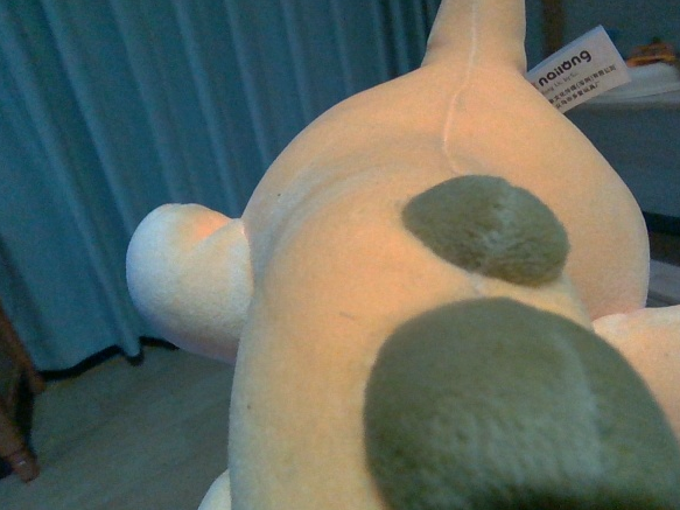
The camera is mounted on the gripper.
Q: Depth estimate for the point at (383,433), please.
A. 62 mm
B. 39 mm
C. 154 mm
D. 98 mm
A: A.
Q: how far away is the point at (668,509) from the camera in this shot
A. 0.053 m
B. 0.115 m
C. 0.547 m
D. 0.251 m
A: A.
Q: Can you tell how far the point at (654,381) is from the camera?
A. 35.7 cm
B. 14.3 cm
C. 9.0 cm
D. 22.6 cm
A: C.
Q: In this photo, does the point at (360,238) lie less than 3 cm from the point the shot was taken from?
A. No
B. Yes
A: A.
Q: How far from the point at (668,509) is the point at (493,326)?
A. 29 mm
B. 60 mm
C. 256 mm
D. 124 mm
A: A.
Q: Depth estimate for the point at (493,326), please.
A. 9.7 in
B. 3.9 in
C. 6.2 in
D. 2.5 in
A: D.
